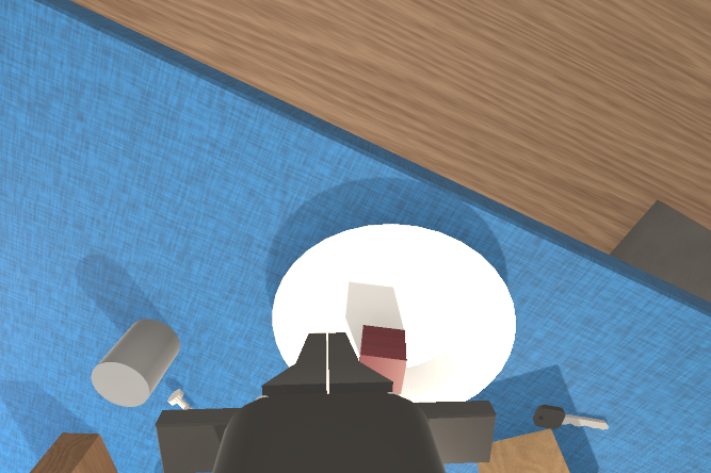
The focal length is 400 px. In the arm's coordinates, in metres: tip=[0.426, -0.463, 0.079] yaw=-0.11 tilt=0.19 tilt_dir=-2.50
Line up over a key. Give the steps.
Key: pixel (560, 418)
Going straight down, the gripper lands at: (346, 238)
Offset right in the image ≈ 0.158 m
Offset up in the image ≈ -0.145 m
Image right, in the arm's axes = (cos(yaw), sin(yaw)) = (cos(-0.11), sin(-0.11)) = (0.994, -0.110)
Image up, in the arm's axes = (-sin(yaw), cos(yaw)) = (0.110, 0.994)
Move = offset right * image right + offset up * image up = 0.158 * (0.994, -0.110) + (-0.145) * (0.110, 0.994) = (0.141, -0.162) m
New position = tip + move = (0.426, -0.463) + (0.141, -0.162) = (0.567, -0.625) m
Distance to move = sqrt(0.141^2 + (-0.162)^2) = 0.215 m
Lined up already (within 0.02 m)? 0.215 >= 0.02, so no
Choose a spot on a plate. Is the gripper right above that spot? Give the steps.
Plate: pixel (406, 296)
Going straight down, the gripper lands at: (346, 238)
Offset right in the image ≈ 0.039 m
Offset up in the image ≈ -0.046 m
Image right, in the arm's axes = (cos(yaw), sin(yaw)) = (cos(-0.11), sin(-0.11)) = (0.994, -0.110)
Image up, in the arm's axes = (-sin(yaw), cos(yaw)) = (0.110, 0.994)
Move = offset right * image right + offset up * image up = 0.039 * (0.994, -0.110) + (-0.046) * (0.110, 0.994) = (0.034, -0.050) m
New position = tip + move = (0.426, -0.463) + (0.034, -0.050) = (0.460, -0.513) m
Distance to move = sqrt(0.034^2 + (-0.050)^2) = 0.060 m
Lined up (within 0.02 m)? 0.060 >= 0.02, so no
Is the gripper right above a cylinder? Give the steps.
Cylinder: pixel (136, 363)
Going straight down, the gripper lands at: (346, 238)
Offset right in the image ≈ -0.135 m
Offset up in the image ≈ -0.088 m
Image right, in the arm's axes = (cos(yaw), sin(yaw)) = (cos(-0.11), sin(-0.11)) = (0.994, -0.110)
Image up, in the arm's axes = (-sin(yaw), cos(yaw)) = (0.110, 0.994)
Move = offset right * image right + offset up * image up = -0.135 * (0.994, -0.110) + (-0.088) * (0.110, 0.994) = (-0.144, -0.073) m
New position = tip + move = (0.426, -0.463) + (-0.144, -0.073) = (0.282, -0.536) m
Distance to move = sqrt((-0.144)^2 + (-0.073)^2) = 0.161 m
Lined up (within 0.02 m)? 0.161 >= 0.02, so no
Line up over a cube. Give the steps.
Cube: pixel (385, 353)
Going straight down, the gripper lands at: (346, 238)
Offset right in the image ≈ 0.027 m
Offset up in the image ≈ -0.072 m
Image right, in the arm's axes = (cos(yaw), sin(yaw)) = (cos(-0.11), sin(-0.11)) = (0.994, -0.110)
Image up, in the arm's axes = (-sin(yaw), cos(yaw)) = (0.110, 0.994)
Move = offset right * image right + offset up * image up = 0.027 * (0.994, -0.110) + (-0.072) * (0.110, 0.994) = (0.019, -0.075) m
New position = tip + move = (0.426, -0.463) + (0.019, -0.075) = (0.445, -0.538) m
Distance to move = sqrt(0.019^2 + (-0.075)^2) = 0.077 m
Lined up already (within 0.02 m)? 0.077 >= 0.02, so no
